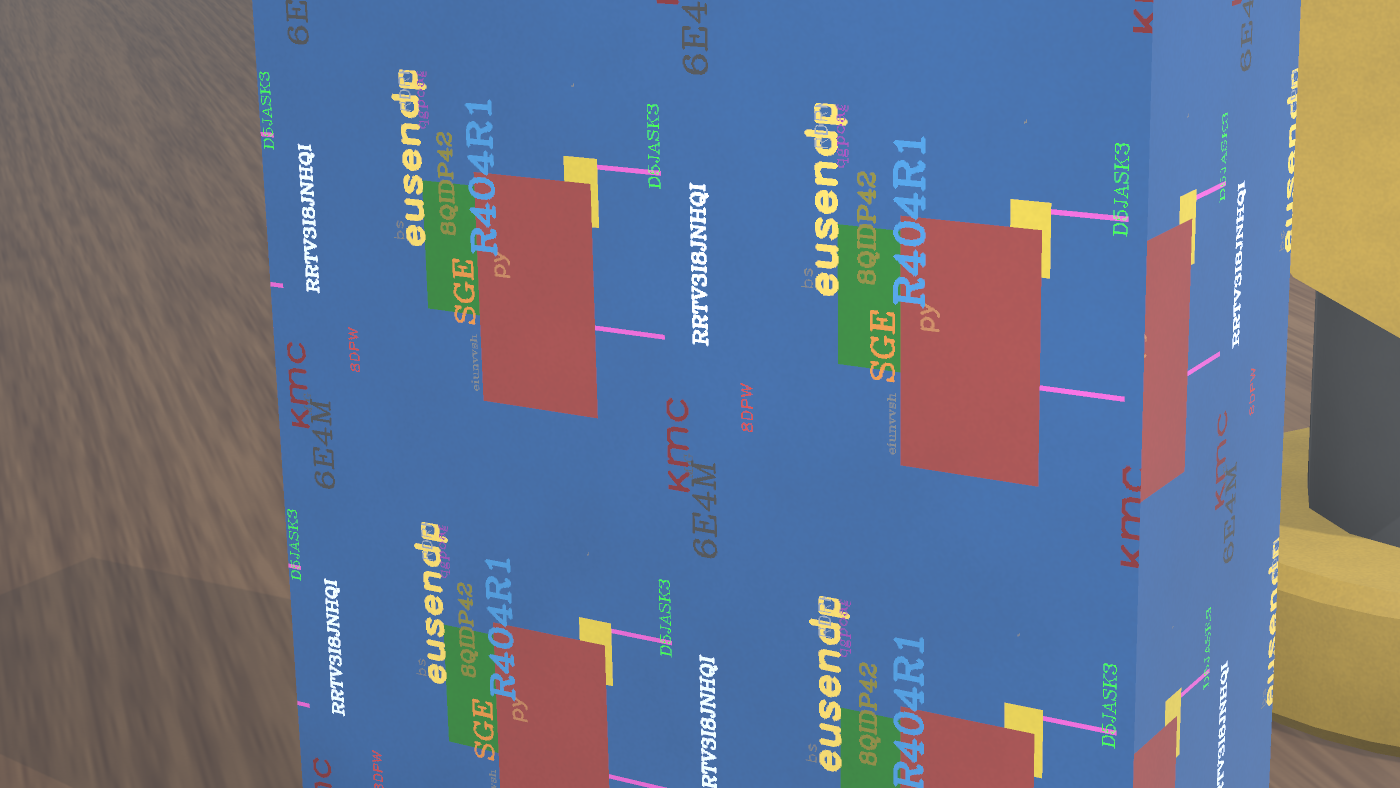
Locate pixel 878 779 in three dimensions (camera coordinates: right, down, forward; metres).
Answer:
(0.028, 0.060, 0.421)

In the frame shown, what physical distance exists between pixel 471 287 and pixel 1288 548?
209 millimetres

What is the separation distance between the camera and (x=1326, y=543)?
0.566 m

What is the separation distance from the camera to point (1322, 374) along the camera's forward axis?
1.894 ft

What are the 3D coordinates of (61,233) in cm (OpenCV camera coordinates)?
(-25.1, -6.3, 106.1)

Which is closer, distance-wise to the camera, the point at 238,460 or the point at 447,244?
the point at 447,244

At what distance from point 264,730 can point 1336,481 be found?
0.234 m

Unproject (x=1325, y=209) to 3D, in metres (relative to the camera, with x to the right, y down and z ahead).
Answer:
(0.123, -0.036, 0.531)

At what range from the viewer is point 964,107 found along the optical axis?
1.262 ft

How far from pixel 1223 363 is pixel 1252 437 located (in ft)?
0.068

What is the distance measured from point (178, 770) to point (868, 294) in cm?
22.0

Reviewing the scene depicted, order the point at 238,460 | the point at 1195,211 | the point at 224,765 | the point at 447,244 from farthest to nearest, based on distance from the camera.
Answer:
1. the point at 238,460
2. the point at 224,765
3. the point at 447,244
4. the point at 1195,211

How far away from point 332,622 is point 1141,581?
0.506 ft

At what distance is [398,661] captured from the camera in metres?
0.468

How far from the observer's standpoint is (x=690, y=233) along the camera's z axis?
41.5cm

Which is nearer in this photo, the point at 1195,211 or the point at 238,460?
the point at 1195,211

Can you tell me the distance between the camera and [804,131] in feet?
1.311

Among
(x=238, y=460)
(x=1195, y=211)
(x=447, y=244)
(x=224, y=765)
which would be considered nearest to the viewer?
(x=1195, y=211)

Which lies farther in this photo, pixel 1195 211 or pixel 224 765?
pixel 224 765

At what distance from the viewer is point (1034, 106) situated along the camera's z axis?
379mm

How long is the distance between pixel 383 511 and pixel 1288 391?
41.6 centimetres

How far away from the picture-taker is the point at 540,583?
0.447 m

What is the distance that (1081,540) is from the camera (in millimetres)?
392
